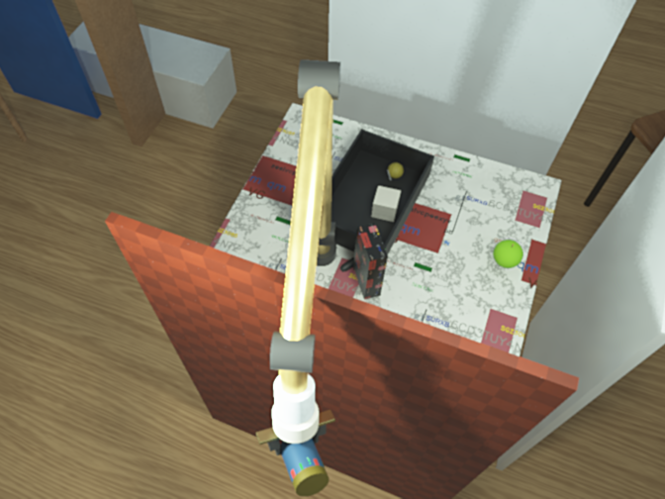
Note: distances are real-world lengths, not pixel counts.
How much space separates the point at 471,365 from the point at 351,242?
54.7cm

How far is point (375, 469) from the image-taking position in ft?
5.488

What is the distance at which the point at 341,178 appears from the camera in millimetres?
1515

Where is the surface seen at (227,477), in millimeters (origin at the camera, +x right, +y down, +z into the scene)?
(-335, 725, 1869)

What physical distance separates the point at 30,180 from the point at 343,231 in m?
1.741

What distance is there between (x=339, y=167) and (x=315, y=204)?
62.1 cm

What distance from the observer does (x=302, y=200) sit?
33.46 inches

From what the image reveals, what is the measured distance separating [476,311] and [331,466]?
82.9 centimetres

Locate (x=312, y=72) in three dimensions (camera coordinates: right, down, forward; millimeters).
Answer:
(-29, -255, 855)

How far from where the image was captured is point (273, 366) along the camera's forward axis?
0.838 m

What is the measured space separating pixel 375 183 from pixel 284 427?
0.775 metres

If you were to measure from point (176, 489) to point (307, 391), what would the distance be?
1193mm

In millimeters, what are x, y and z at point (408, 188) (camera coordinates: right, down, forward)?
(192, -155, 1512)

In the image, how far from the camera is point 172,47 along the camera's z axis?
8.344 ft

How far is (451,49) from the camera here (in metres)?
1.708

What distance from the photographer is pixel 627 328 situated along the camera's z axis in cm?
115.8

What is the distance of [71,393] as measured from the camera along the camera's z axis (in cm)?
199.8

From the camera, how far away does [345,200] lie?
1.489 meters
